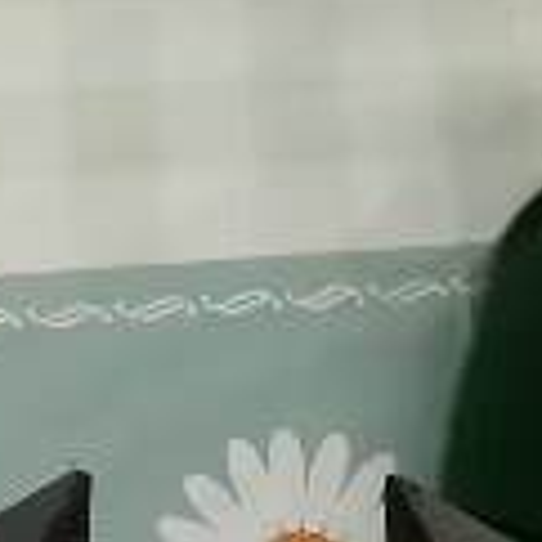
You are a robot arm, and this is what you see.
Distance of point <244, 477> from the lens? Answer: 16.7 in
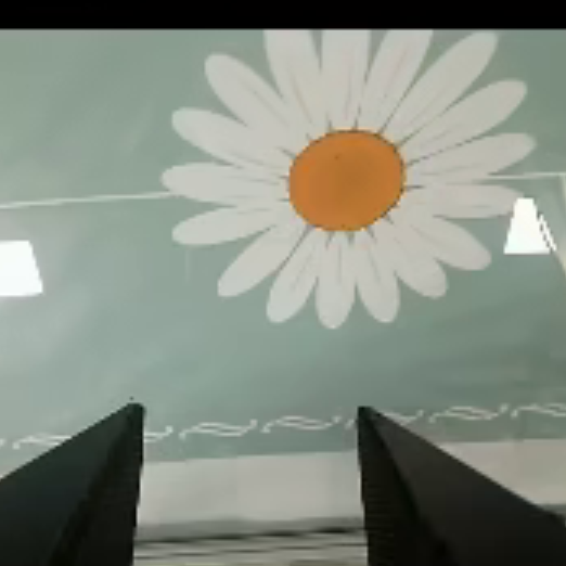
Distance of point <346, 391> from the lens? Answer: 12.5 in
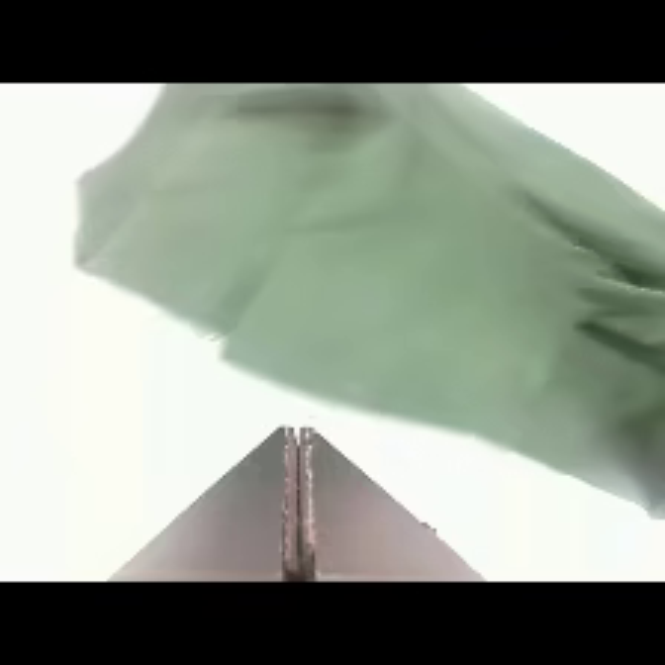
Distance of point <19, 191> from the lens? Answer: 12.4 in
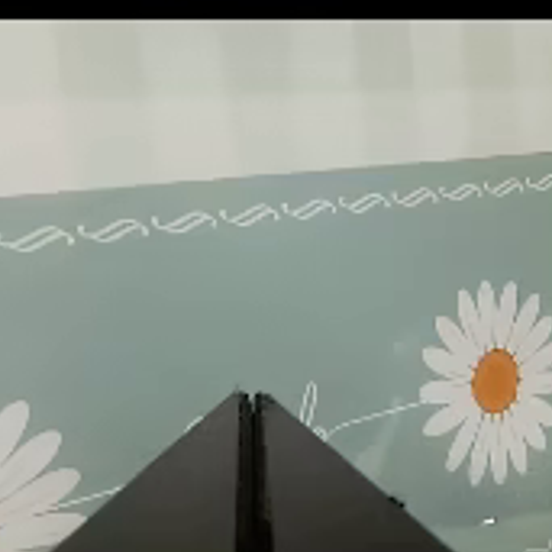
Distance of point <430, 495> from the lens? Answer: 17.2 in
